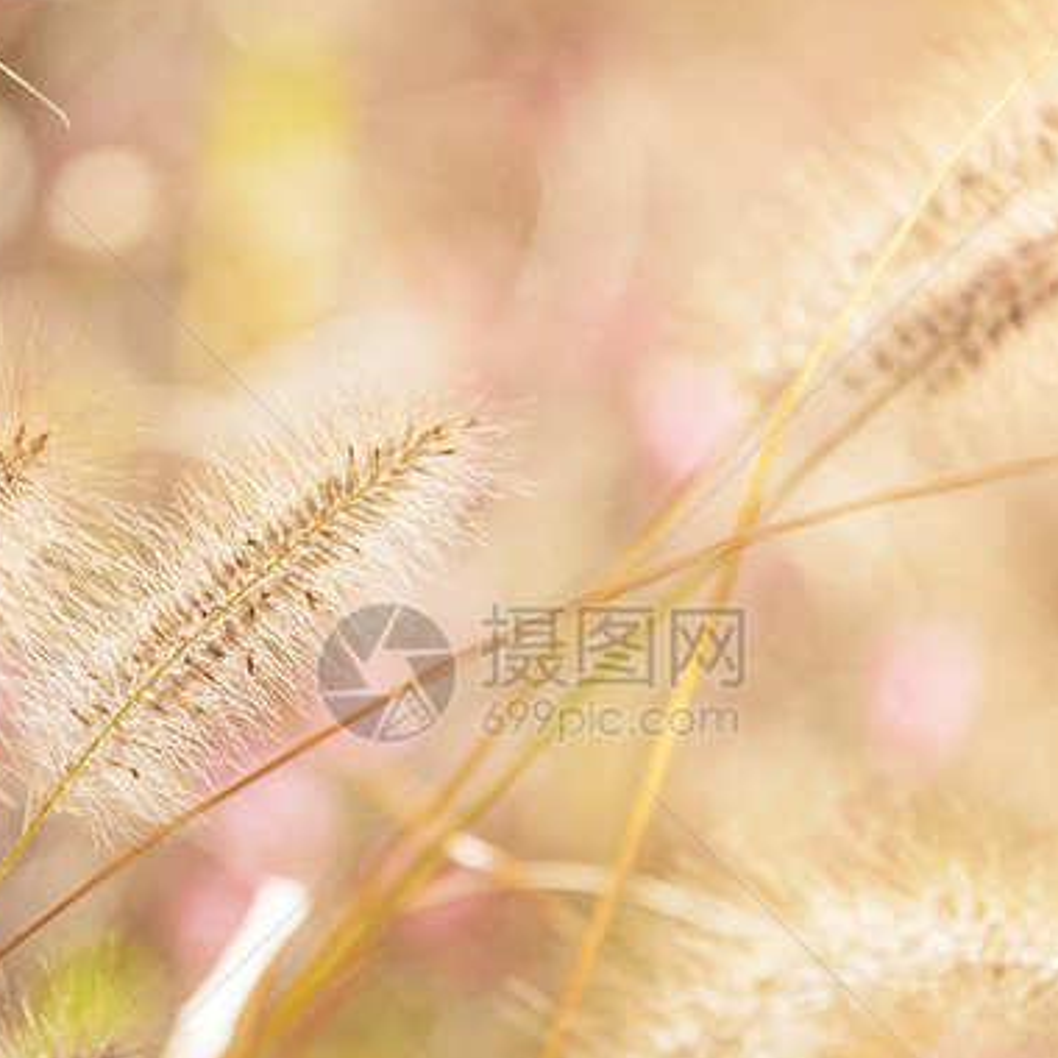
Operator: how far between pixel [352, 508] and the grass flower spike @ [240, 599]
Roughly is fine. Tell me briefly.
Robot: Taking depth into account, pixel [352, 508] and the grass flower spike @ [240, 599] are 1 in apart.
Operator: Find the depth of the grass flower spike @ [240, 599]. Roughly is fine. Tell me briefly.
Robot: Measured from the camera, the grass flower spike @ [240, 599] is 13 in away.
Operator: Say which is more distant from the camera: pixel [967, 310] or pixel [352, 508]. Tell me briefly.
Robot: Of pixel [967, 310] and pixel [352, 508], the one sitting further away is pixel [967, 310].
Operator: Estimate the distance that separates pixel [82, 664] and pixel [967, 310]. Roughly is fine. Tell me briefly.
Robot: A straight line from pixel [82, 664] to pixel [967, 310] would be 7 in long.
